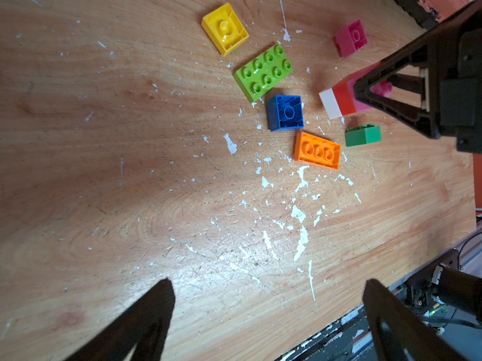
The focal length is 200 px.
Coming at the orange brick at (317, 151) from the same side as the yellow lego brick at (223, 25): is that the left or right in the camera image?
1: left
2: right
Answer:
1
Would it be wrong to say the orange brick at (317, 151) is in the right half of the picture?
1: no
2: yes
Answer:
1
